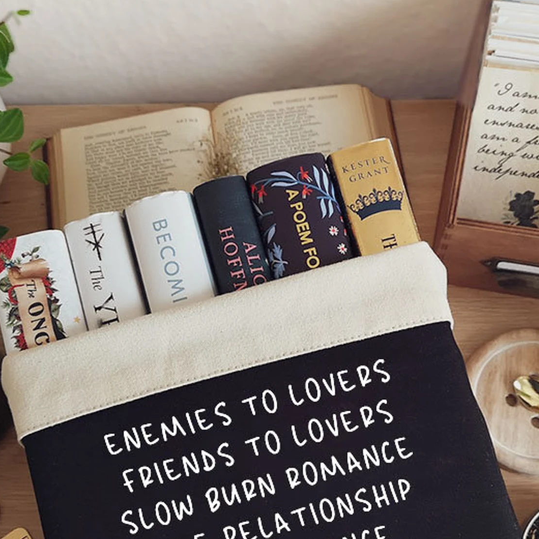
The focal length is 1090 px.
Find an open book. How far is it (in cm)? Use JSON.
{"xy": [202, 145], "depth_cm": 74.6}
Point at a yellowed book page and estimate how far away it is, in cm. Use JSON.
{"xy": [292, 123], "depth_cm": 74.8}
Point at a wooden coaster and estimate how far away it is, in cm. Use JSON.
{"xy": [527, 426], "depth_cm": 68.8}
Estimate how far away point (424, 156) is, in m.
0.76
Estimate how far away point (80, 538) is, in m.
0.58
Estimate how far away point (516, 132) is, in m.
0.68
